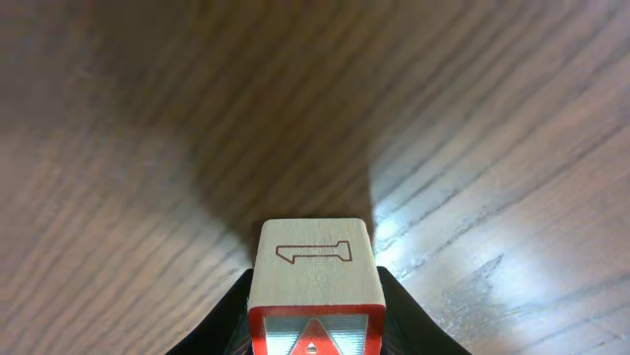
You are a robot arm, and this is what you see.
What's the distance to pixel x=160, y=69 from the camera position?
Approximately 0.071 m.

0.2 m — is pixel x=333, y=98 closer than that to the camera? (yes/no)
Yes.

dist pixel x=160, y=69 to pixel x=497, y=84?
Approximately 0.078 m.

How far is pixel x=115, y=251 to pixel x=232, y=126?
Approximately 0.055 m.

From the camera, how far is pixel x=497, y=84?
Approximately 0.075 m.

